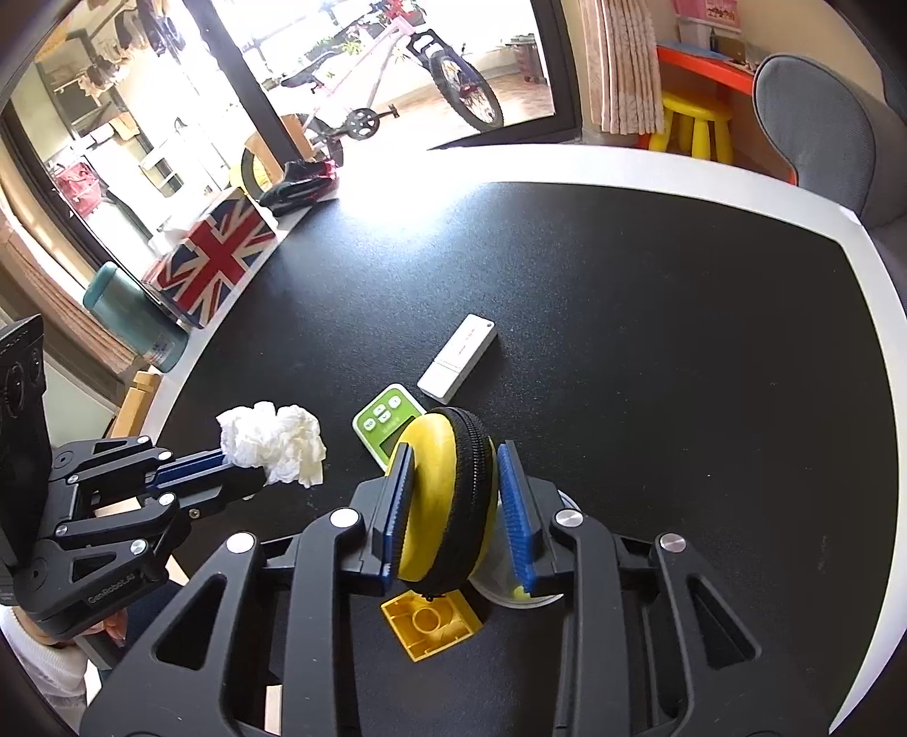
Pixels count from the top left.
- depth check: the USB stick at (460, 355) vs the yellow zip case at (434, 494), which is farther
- The USB stick
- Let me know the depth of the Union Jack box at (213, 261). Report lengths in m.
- ~0.340 m
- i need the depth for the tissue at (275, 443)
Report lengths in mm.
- ~129 mm
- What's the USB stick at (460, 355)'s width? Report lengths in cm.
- ~2.2 cm
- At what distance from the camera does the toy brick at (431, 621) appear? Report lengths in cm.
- ~12.1 cm
